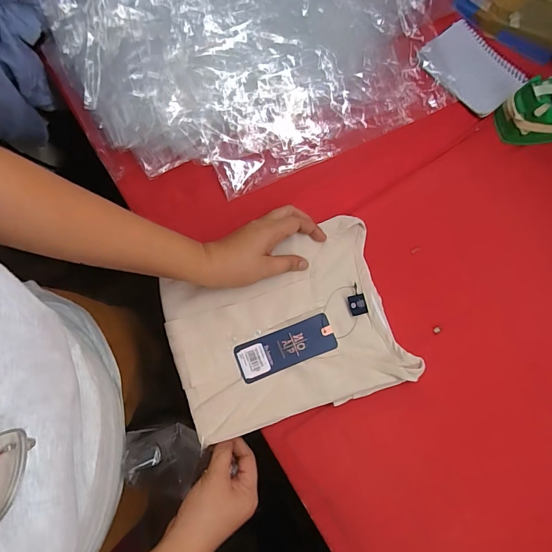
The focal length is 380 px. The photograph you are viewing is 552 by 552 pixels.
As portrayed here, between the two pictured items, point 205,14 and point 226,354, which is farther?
point 205,14

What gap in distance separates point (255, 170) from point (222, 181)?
0.164ft

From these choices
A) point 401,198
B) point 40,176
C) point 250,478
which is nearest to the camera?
point 40,176

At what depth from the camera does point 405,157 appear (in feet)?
1.721

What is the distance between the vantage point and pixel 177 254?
0.407m

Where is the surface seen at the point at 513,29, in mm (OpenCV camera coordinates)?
(326, -337, 521)

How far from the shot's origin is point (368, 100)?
0.539 m

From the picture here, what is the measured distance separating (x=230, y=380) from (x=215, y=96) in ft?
1.246

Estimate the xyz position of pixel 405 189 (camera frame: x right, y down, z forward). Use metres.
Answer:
(0.177, -0.118, 0.520)

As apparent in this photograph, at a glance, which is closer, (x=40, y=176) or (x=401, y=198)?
(x=40, y=176)

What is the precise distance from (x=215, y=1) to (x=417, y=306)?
522mm

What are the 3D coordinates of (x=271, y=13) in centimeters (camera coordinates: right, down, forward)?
(-0.6, -37.8, 54.8)

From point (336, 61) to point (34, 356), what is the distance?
20.32 inches

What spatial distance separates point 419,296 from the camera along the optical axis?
494mm

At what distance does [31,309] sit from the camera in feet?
0.780

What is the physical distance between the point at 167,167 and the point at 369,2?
14.62 inches

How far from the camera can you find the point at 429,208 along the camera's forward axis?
51.4 cm

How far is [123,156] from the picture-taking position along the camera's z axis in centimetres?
53.7

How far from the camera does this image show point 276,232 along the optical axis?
0.442 metres

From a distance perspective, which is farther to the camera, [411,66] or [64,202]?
[411,66]

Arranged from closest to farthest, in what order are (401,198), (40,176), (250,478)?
(40,176) < (250,478) < (401,198)

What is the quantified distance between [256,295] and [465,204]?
1.002 ft

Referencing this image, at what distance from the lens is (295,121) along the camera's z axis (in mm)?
538
